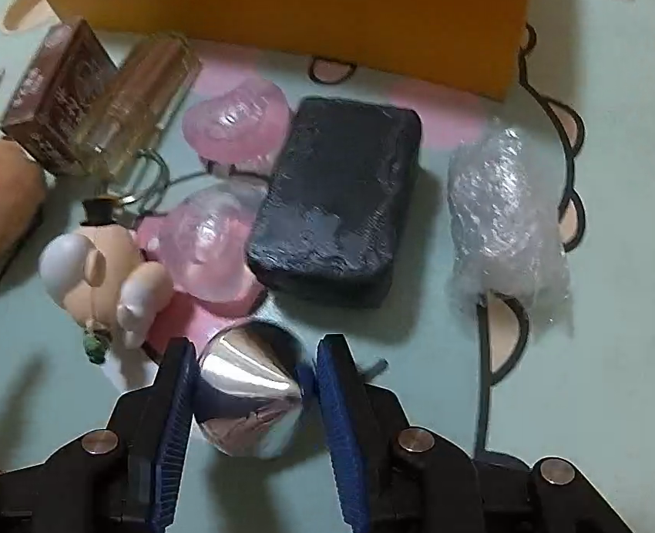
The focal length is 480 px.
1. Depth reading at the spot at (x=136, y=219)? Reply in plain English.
I'd estimate 161 millimeters.
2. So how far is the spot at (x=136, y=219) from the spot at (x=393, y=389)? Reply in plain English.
Just about 106 millimeters.
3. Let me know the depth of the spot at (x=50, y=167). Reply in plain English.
Depth: 164 millimeters.
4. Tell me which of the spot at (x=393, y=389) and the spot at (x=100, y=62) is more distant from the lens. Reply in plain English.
The spot at (x=100, y=62) is the farther one.
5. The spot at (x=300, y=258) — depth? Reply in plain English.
119 millimeters or so.
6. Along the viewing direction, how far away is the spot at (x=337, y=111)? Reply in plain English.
Depth: 134 millimeters.
